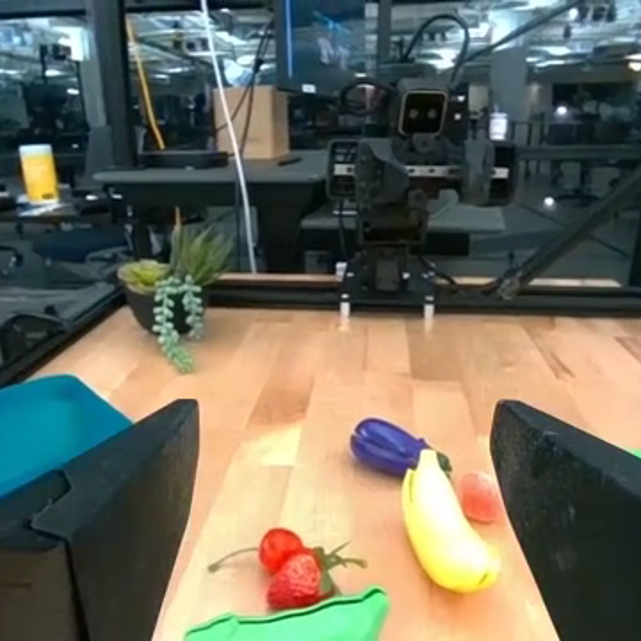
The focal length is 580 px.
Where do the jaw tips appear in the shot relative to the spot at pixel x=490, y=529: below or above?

In the shot, the jaw tips are above the spot at pixel x=490, y=529.

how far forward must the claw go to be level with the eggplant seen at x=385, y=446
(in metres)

0.25 m forward.

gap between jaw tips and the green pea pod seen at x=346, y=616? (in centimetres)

About 18 cm straight-line.

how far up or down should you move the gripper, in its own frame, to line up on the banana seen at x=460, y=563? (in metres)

In the gripper's own frame, the vertical correction needed to align with the banana seen at x=460, y=563 is 0.15 m down.

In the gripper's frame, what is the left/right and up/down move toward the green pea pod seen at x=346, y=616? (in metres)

The gripper should go 0.01 m right and 0.15 m down.

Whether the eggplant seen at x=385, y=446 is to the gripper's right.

Yes.

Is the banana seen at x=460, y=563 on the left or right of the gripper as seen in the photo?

Right, as far as I can tell.

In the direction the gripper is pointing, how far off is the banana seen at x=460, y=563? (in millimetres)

About 132 mm along the axis.

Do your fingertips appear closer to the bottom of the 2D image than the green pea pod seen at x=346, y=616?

No.

